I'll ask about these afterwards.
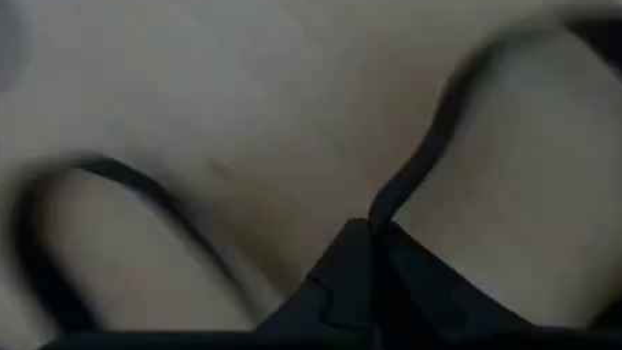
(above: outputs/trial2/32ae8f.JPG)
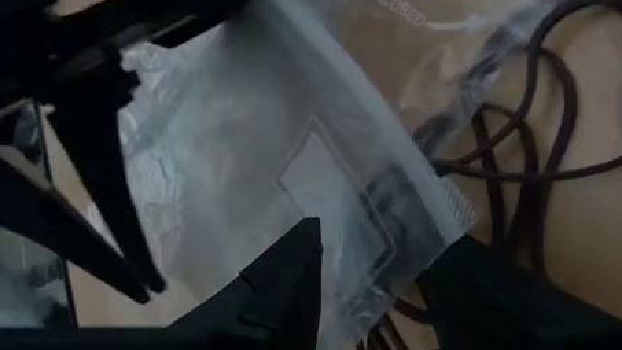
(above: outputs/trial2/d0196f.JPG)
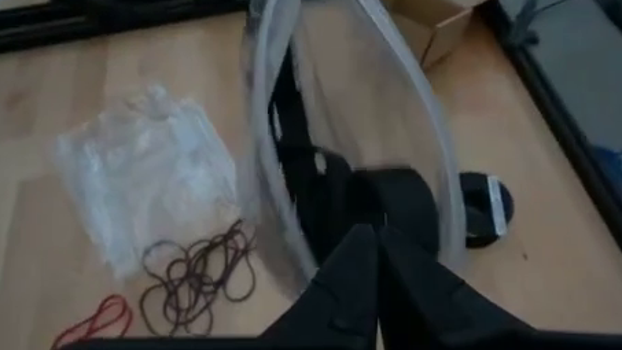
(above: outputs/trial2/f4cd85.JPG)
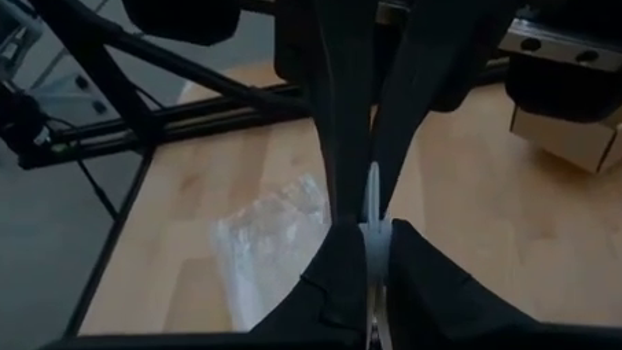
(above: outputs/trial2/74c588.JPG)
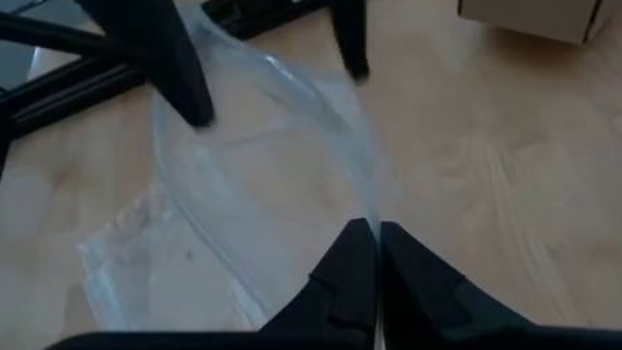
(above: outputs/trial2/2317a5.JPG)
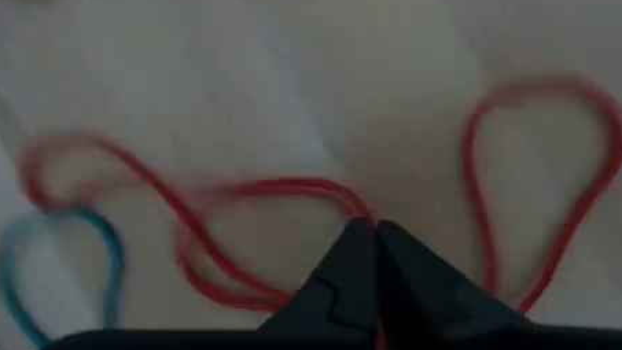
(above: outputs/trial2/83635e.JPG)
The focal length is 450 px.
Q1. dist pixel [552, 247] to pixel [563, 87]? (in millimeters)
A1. 39

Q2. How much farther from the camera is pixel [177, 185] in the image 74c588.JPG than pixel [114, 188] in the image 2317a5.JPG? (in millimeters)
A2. 208

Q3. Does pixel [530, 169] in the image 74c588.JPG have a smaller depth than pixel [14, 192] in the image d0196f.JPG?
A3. nope

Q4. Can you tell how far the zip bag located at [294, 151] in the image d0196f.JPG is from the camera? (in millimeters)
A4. 158

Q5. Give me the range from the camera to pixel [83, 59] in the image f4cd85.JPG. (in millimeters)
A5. 611

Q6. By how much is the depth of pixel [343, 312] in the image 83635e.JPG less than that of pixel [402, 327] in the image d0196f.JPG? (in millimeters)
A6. 63

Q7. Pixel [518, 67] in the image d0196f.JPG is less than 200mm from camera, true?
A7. yep

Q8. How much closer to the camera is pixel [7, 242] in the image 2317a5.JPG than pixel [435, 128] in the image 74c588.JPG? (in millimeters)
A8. 111

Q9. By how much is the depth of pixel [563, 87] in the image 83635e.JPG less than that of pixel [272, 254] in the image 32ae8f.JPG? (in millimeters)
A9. 27

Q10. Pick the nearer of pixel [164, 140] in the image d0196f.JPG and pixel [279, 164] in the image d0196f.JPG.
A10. pixel [279, 164] in the image d0196f.JPG

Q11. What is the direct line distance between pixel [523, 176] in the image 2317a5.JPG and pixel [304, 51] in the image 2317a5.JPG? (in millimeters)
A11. 253

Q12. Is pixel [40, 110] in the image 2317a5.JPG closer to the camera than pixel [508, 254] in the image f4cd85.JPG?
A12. nope

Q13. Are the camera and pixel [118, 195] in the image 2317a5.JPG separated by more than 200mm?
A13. yep

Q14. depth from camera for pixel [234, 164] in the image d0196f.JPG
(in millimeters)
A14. 186

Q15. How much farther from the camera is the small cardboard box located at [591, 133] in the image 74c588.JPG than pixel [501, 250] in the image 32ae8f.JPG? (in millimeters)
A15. 295

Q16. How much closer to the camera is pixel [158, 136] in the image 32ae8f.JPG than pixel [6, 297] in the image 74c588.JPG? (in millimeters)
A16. 1524

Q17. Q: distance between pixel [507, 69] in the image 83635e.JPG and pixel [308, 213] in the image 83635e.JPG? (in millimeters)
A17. 62

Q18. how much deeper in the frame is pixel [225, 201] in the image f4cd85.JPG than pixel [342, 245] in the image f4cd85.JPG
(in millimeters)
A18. 388

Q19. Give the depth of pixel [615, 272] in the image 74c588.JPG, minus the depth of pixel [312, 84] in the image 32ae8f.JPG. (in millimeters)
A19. 275

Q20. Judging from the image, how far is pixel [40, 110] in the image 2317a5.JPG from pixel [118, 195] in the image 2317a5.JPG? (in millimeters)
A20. 193

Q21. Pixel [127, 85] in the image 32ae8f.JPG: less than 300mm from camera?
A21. yep

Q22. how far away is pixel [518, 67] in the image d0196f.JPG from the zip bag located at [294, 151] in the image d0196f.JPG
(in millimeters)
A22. 79

